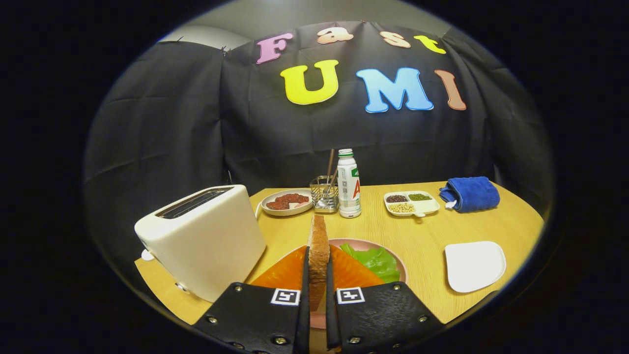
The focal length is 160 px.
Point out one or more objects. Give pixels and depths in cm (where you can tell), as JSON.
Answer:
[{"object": "white tray", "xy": [474, 265]}, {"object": "smooth cream toaster", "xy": [201, 236], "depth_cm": 15.1}, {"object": "round pink plate", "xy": [402, 268], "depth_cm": 18.6}]

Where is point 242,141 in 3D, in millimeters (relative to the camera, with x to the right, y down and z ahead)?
(-419, -261, 785)

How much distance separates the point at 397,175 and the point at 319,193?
0.429 m

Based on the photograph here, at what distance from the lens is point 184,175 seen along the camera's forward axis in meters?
0.591

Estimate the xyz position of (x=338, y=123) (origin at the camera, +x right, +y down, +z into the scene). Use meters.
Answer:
(0.089, -0.308, 0.673)

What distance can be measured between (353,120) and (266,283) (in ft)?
2.380

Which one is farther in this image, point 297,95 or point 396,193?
point 297,95

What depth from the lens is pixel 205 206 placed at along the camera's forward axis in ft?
0.565

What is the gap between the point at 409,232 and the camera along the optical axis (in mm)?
308

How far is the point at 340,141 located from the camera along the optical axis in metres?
0.694

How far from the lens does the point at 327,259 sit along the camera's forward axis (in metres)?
0.109

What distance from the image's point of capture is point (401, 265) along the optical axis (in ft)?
0.628

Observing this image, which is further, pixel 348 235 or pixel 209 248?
pixel 348 235

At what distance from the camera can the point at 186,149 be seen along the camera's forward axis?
0.593 m

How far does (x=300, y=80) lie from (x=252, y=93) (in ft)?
0.893

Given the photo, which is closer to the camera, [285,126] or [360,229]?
[360,229]

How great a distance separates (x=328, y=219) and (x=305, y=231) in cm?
8.2

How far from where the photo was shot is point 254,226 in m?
0.280
